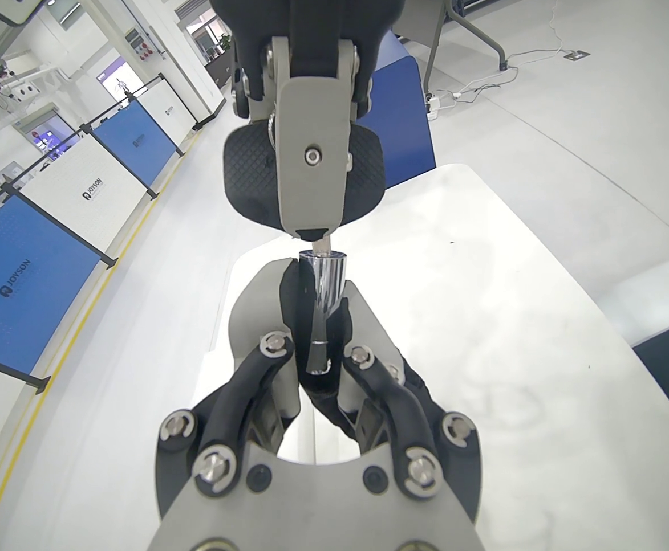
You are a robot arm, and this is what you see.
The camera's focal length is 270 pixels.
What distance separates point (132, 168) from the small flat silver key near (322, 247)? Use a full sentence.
Measured point to point, point (132, 168) and the small flat silver key near (322, 247) are 4.79 m apart.

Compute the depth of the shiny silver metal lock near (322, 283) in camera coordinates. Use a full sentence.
The shiny silver metal lock near (322, 283) lies at roughly 0.11 m from the camera.

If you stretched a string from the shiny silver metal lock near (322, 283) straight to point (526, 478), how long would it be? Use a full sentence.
A straight line from the shiny silver metal lock near (322, 283) to point (526, 478) would be 0.31 m long.

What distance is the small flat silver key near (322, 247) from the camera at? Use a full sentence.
The small flat silver key near (322, 247) lies at roughly 0.11 m from the camera.

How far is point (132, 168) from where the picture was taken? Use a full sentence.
Along the camera's viewing axis, point (132, 168) is 3.66 m out.

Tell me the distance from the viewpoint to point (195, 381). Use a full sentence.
Along the camera's viewing axis, point (195, 381) is 1.34 m out.

